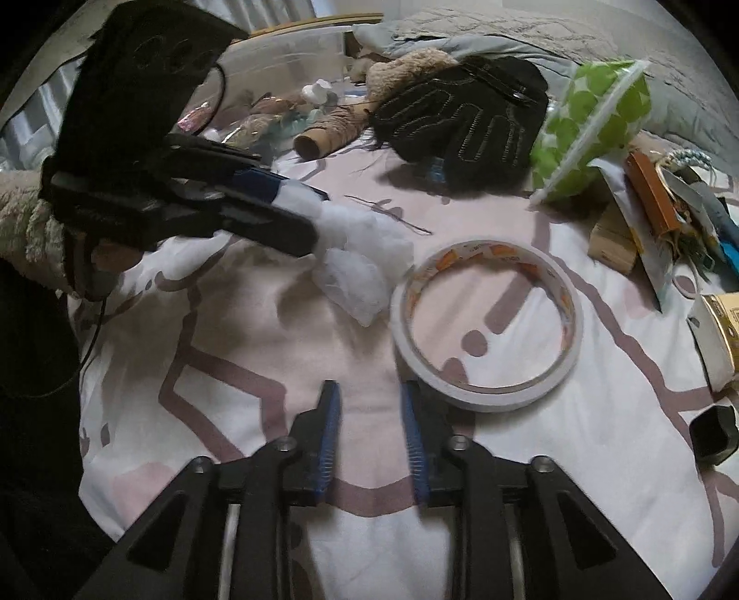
From the camera, how far is the point at (595, 457), in inches? Spell it out. Answer: Three inches.
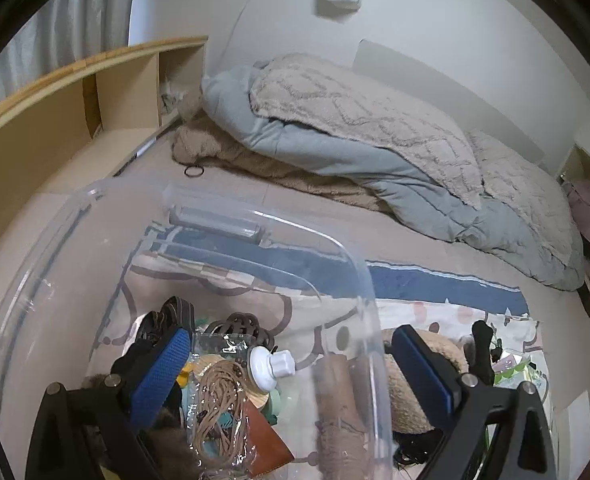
From the camera, how far is the point at (366, 350), in inches? Spell it out. Answer: Six inches.
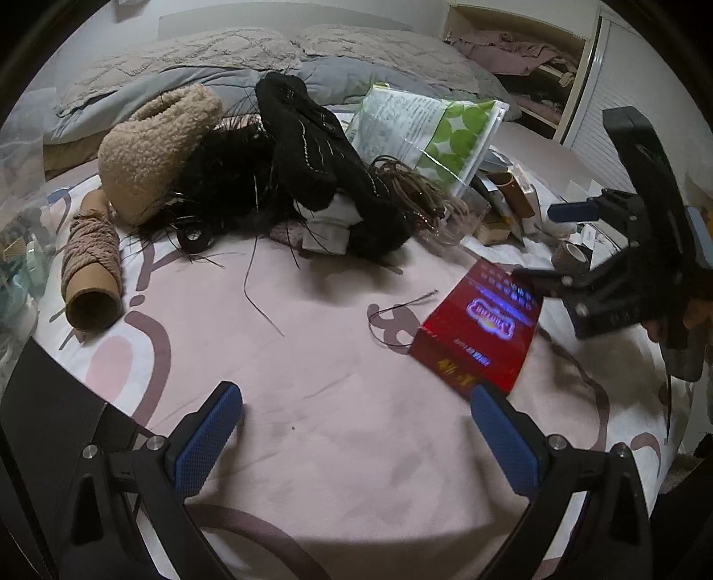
From the camera, how far is the point at (362, 136), in inches? Spell it out. Answer: Ten inches.
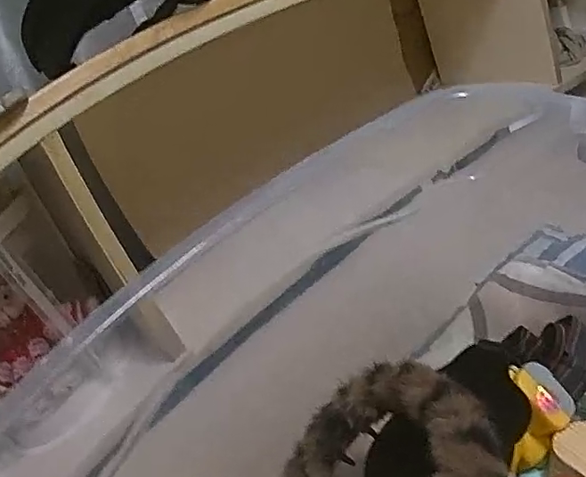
From the camera, how far is the point at (157, 19), in inches? Spell it out. Answer: Twenty-four inches.
